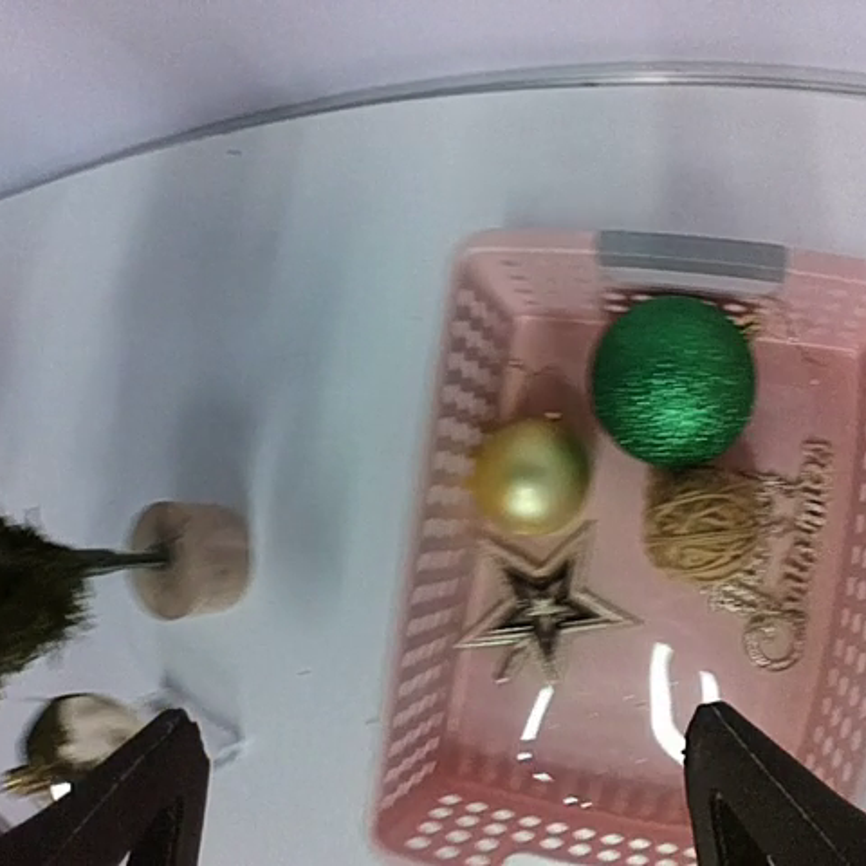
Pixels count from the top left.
- Someone faces the lens and wants the brown twine ball ornament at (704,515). Starting from the shiny gold bauble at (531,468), which way should they reach, their left or right?
A) left B) right
- A) left
- If I poke the right side of the green glitter ball, as seen in the image, does it move closer to the shiny gold bauble?
A) no B) yes
- B) yes
- Does the brown twine ball ornament fall inside the left half of the frame?
A) yes B) no
- B) no
- If y increases upward from the bottom of the image, is the y of the star minus the y of the green glitter ball negative or positive?
A) positive B) negative
- B) negative
- Would turning the camera right reduce the error in centring the green glitter ball?
A) no B) yes
- B) yes
